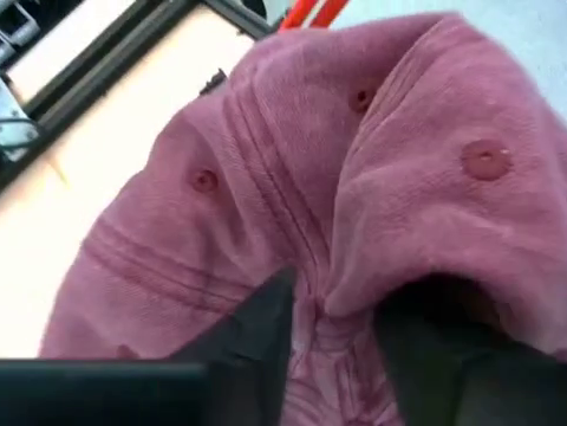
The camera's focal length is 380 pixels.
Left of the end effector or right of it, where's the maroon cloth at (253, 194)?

Left, that's it.

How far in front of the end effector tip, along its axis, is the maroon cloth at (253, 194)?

Approximately 0.9 inches.

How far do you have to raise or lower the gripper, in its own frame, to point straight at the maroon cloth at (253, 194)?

Estimate: 0.8 inches up.

